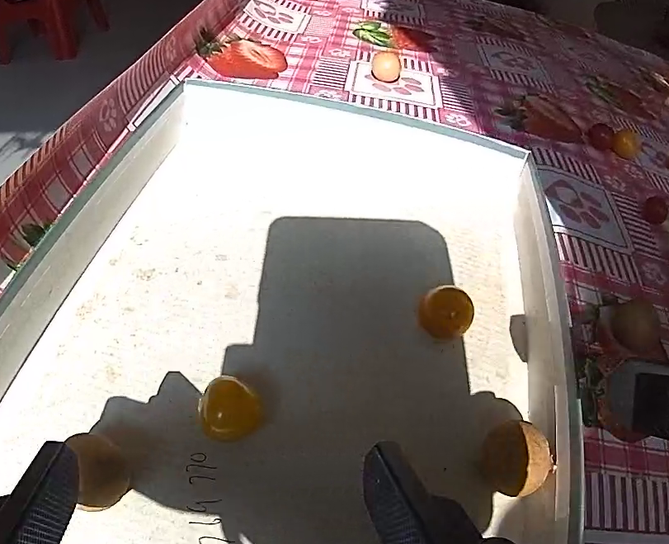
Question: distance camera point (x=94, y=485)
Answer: Roughly 130 millimetres

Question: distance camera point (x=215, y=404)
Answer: Roughly 154 millimetres

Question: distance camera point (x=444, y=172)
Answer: Roughly 289 millimetres

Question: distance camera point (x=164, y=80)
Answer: Roughly 309 millimetres

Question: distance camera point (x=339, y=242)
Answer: Roughly 242 millimetres

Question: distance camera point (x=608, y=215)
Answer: Roughly 304 millimetres

